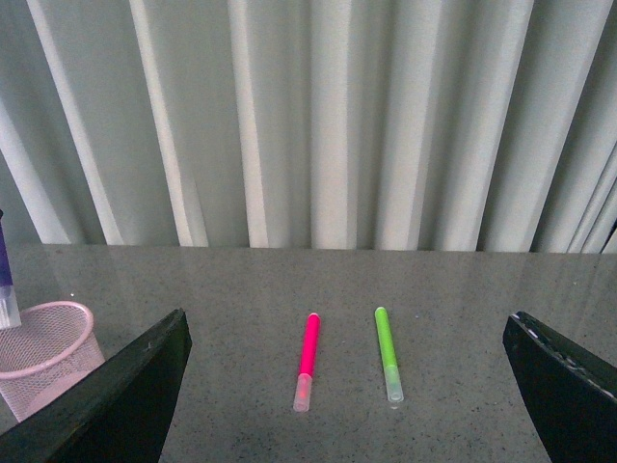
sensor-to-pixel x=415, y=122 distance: 53.3 cm
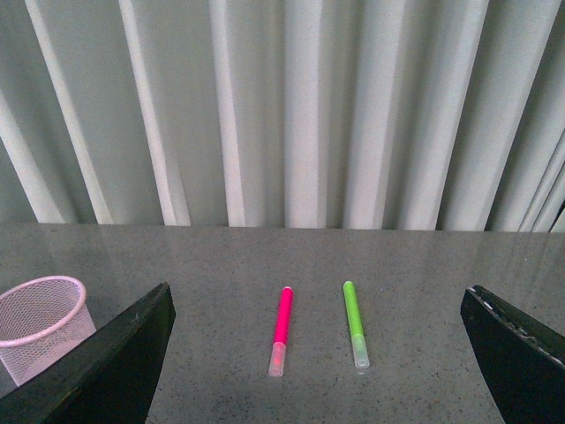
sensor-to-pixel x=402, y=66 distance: 50.4 cm
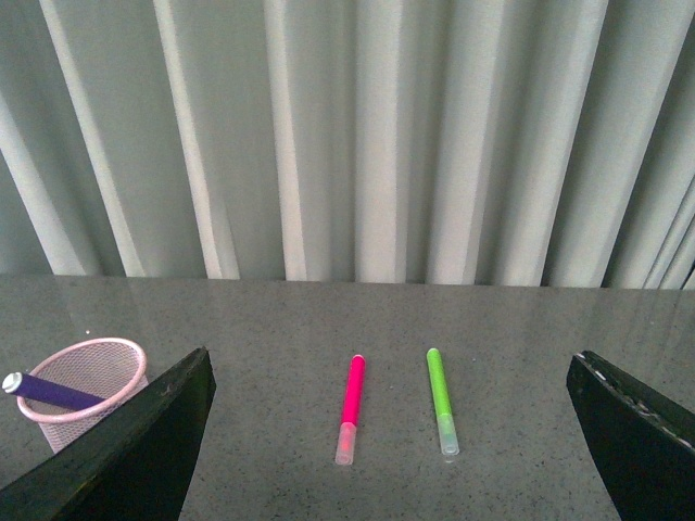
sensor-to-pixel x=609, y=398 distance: 8.4 cm
